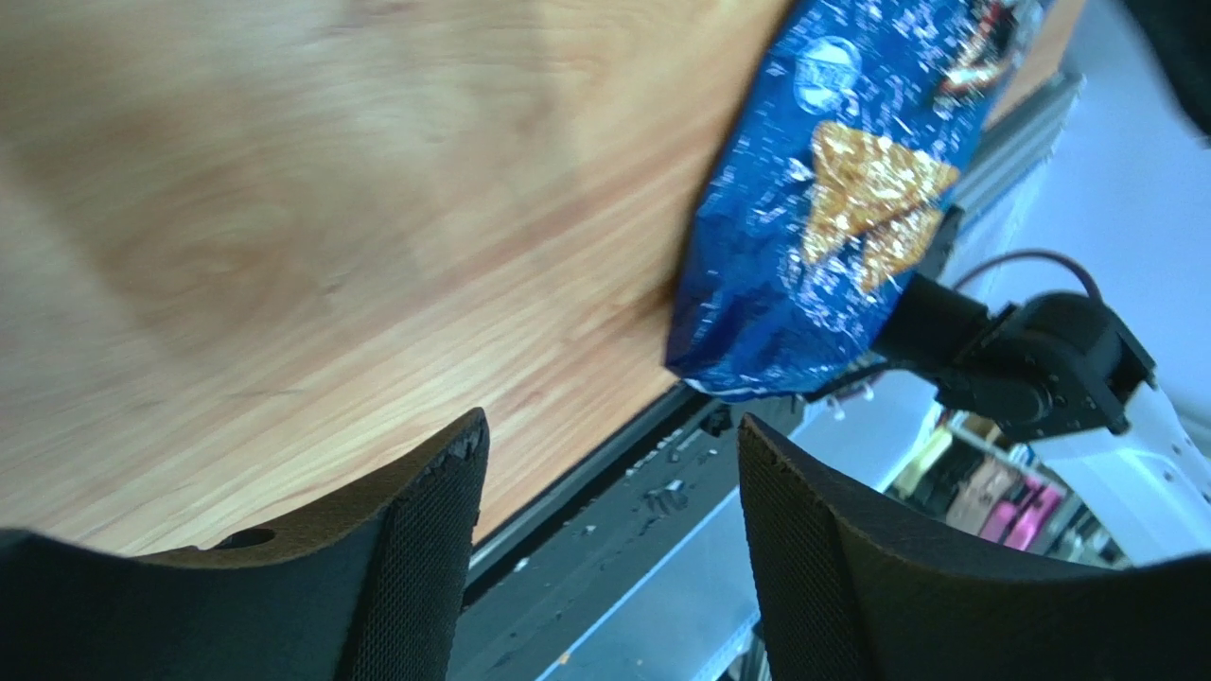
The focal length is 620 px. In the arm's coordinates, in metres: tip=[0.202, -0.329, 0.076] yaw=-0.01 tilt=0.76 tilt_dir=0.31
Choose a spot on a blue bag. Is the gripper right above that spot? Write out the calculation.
Blue bag: at (788, 299)
Going straight down, the gripper lands at: (462, 304)
Offset right in the image ≈ 0.138 m
Offset up in the image ≈ -0.043 m
Image right, in the arm's axes = (cos(yaw), sin(yaw)) = (cos(-0.01), sin(-0.01)) = (1.000, -0.010)
Image up, in the arm's axes = (-sin(yaw), cos(yaw)) = (0.010, 1.000)
Move = offset right · image right + offset up · image up = 0.138 · (1.000, -0.010) + (-0.043) · (0.010, 1.000) = (0.138, -0.044) m
Target = tip + move = (0.202, -0.329) + (0.138, -0.044) = (0.340, -0.373) m
Distance to move = √(0.138² + (-0.044)²) = 0.145 m
Lined up (within 0.02 m)? 0.145 ≥ 0.02, so no
